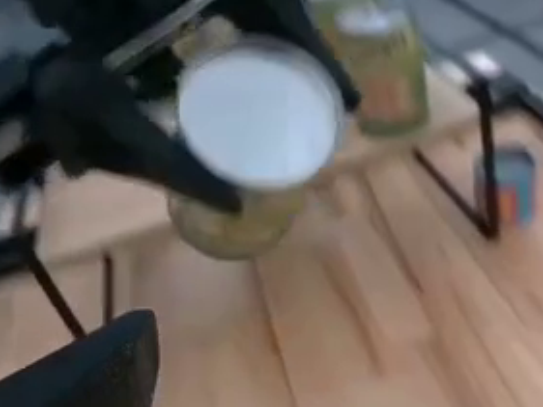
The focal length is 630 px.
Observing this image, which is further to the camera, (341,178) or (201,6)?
(341,178)

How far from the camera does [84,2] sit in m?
0.255

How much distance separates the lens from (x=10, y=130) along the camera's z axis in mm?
243

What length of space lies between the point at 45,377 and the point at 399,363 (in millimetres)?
480

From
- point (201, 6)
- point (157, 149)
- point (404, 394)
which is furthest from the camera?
point (404, 394)

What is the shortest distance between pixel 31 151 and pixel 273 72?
0.102 meters

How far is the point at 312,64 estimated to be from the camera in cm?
27.4

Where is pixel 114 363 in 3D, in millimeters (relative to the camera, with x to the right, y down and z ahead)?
(-21, 22, 87)

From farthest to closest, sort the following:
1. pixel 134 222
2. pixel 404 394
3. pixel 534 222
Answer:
pixel 534 222 → pixel 134 222 → pixel 404 394

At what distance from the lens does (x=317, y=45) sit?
0.276 metres

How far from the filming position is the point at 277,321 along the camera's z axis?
0.605 m

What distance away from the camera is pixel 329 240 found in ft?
2.250

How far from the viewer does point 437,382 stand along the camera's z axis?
1.634 ft

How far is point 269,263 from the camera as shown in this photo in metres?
0.680

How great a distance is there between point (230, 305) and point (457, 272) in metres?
0.227

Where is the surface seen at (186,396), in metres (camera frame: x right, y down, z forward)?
(-0.075, 0.171, 0.557)

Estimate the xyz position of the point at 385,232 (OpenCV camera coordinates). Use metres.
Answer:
(0.123, 0.031, 0.671)

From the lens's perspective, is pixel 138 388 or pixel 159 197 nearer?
pixel 138 388

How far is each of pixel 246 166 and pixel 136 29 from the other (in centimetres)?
7.6

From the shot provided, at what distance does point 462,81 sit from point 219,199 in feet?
1.329

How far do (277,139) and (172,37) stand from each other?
6.8 cm

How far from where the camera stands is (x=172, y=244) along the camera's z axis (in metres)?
0.754

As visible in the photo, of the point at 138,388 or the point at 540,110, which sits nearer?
the point at 138,388
